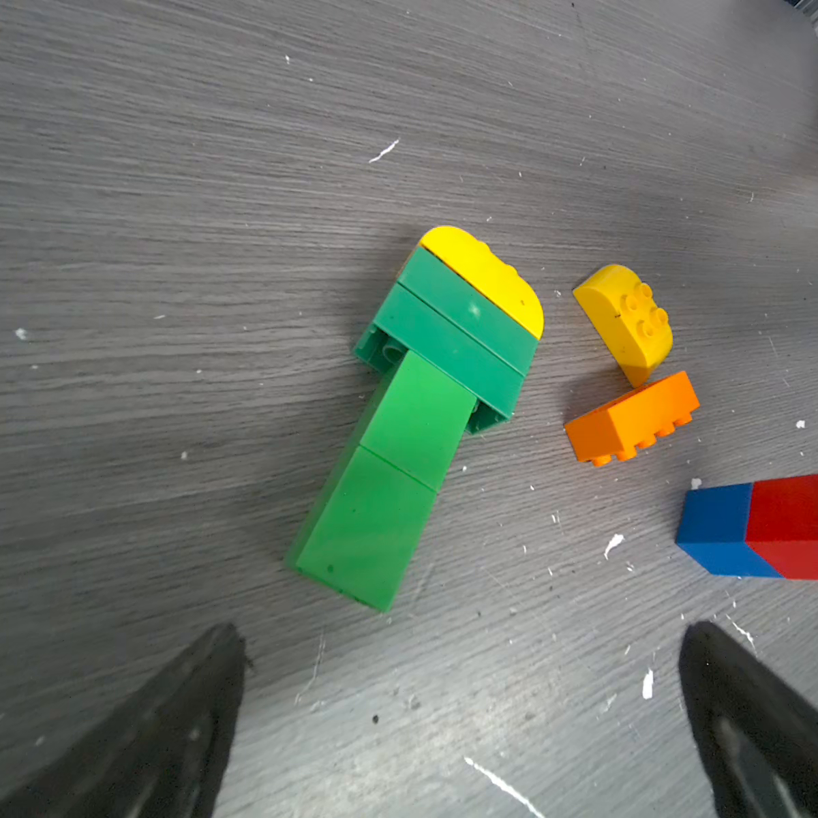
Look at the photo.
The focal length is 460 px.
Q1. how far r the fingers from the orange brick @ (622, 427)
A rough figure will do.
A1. ~14 centimetres.

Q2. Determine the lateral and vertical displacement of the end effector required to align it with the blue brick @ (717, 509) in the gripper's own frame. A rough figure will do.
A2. 13 centimetres right and 7 centimetres down.

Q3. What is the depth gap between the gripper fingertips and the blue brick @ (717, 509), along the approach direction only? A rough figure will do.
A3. ~12 centimetres.

